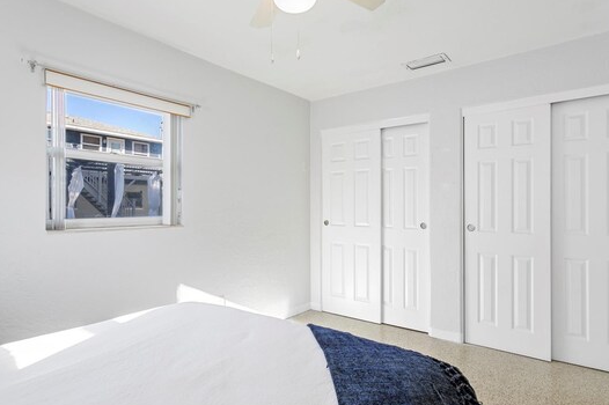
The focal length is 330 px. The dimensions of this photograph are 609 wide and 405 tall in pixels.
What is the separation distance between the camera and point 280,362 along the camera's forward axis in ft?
3.80

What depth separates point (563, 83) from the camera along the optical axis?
256 cm

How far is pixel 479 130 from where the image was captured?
9.56 ft

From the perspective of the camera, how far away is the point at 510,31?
239 cm

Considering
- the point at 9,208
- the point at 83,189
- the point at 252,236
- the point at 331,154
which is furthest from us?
the point at 331,154

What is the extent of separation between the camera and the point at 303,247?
12.6 ft

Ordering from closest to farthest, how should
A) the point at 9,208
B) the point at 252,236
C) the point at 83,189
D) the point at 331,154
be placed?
1. the point at 9,208
2. the point at 83,189
3. the point at 252,236
4. the point at 331,154

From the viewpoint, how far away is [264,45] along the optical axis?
8.44 ft

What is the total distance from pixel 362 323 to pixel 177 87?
2.81 m

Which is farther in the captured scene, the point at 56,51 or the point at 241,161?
the point at 241,161

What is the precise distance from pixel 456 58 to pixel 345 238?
2016 mm

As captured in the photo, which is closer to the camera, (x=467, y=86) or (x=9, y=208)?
(x=9, y=208)

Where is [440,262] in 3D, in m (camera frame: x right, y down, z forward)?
(1.24, 0.55, 3.06)

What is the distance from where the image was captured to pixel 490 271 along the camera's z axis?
286 cm

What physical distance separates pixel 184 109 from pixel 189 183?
1.91ft

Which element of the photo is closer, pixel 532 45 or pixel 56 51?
pixel 56 51

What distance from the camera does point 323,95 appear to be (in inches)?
147

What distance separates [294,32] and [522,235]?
93.7 inches

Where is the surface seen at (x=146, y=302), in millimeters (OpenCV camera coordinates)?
(-1129, 715, 2383)

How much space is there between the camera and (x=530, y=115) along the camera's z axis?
270cm

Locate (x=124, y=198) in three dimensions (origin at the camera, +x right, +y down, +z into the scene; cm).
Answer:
(-132, -3, 245)

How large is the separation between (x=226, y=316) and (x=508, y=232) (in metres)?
2.40

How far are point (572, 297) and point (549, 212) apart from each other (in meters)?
0.67
